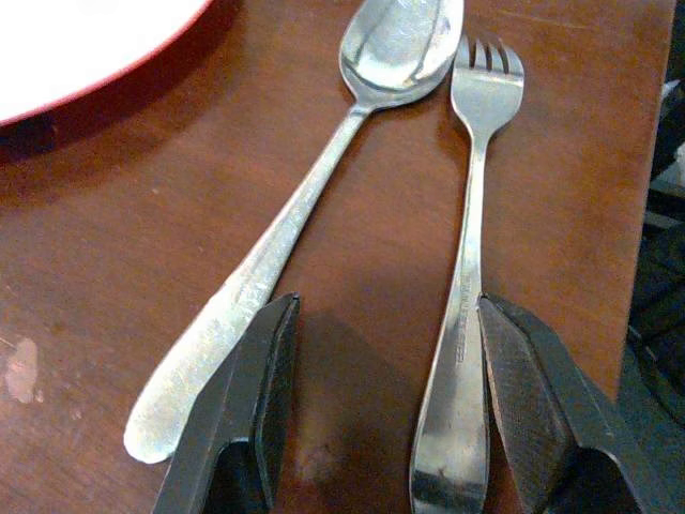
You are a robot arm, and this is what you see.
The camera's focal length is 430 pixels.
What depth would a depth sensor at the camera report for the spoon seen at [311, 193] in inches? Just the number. 4.9
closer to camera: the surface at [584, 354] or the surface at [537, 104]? surface at [584, 354]
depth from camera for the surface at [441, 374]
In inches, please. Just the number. 4.1
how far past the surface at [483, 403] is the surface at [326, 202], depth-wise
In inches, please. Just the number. 1.1
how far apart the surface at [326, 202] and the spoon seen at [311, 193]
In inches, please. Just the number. 0.2
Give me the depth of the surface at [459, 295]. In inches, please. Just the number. 4.4
